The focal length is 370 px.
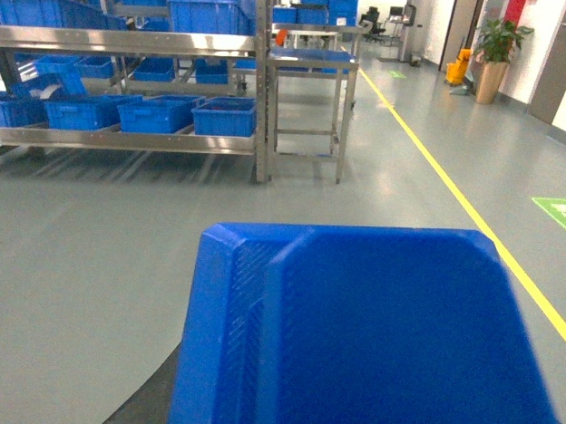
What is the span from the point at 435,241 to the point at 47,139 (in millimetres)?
2613

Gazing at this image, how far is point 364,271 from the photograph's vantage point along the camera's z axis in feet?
0.196

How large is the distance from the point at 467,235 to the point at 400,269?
0.014 m

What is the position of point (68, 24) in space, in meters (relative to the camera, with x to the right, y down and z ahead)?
(-1.126, -0.986, 1.963)

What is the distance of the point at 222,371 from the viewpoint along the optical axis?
6.3 cm

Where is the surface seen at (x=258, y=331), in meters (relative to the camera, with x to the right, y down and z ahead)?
(-0.004, 0.020, 0.061)

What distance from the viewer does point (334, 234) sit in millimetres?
60

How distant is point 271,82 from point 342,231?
2.288 m

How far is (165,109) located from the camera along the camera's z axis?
2.167 metres

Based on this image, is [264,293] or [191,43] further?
[191,43]

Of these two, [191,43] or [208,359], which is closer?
[208,359]

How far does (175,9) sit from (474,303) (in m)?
2.158

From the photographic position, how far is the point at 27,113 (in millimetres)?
2281

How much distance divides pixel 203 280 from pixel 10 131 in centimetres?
270.0

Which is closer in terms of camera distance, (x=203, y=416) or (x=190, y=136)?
(x=203, y=416)

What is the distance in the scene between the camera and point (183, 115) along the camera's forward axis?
7.896 feet

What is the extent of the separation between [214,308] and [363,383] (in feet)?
0.101

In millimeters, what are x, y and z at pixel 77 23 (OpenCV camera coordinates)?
(-1125, -1038, 2047)

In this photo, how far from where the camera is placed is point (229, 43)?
1.912 meters

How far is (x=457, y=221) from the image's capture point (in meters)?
2.142

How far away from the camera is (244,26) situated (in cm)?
208.3
